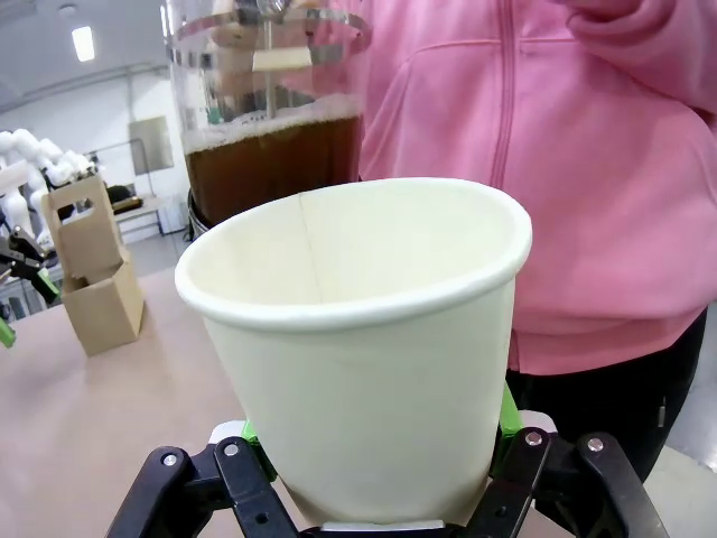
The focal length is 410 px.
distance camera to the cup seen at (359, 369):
0.065 metres
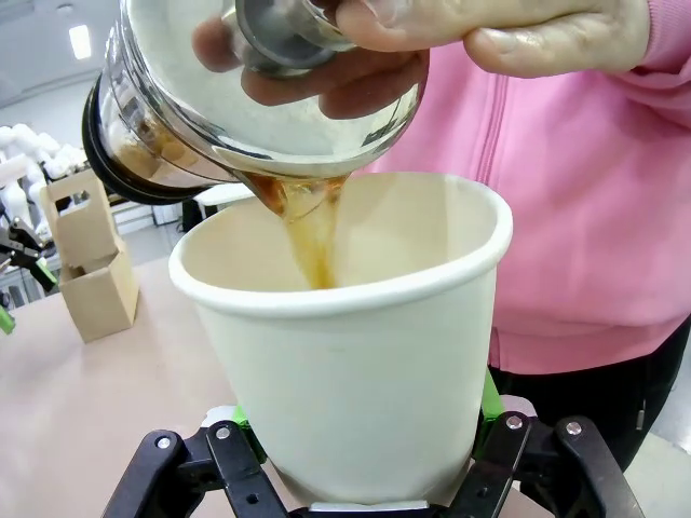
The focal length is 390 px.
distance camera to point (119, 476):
0.243 metres
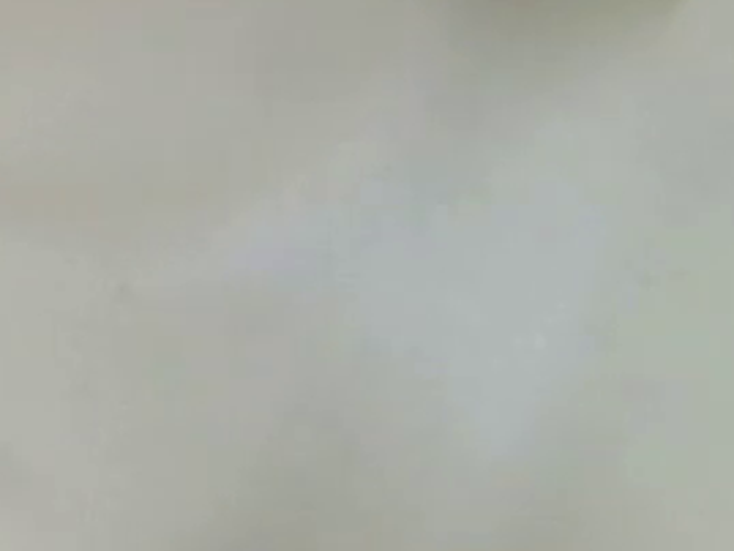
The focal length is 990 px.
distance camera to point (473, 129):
0.351 metres
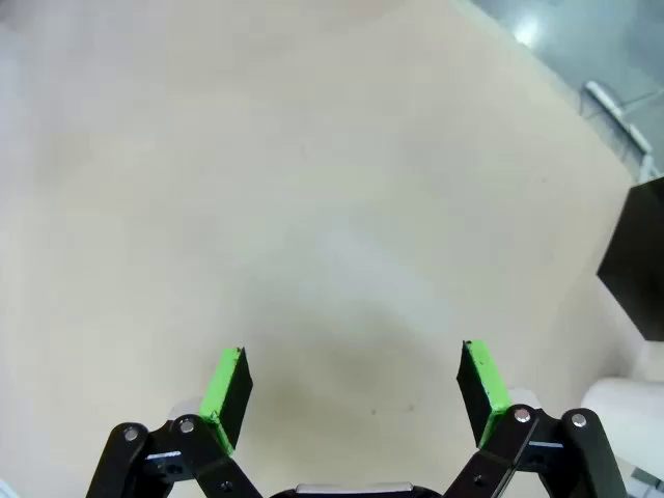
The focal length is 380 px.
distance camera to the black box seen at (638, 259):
0.243 metres
